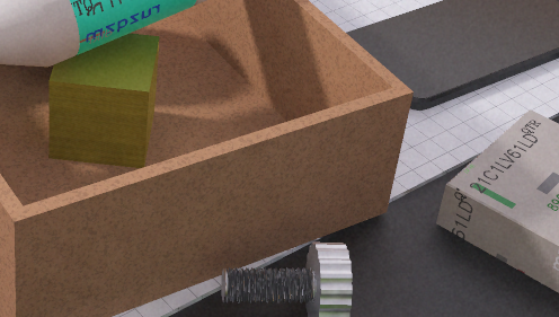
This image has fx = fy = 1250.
Could you estimate how far the bolt at <301, 285> is from the camera?
Answer: 0.553 metres.
How far back from the lens is the cube at <105, 103>?
Answer: Roughly 0.604 metres from the viewpoint.
I want to know how far the box at <546, 201> is from the camera.
Answer: The depth is 0.612 metres.
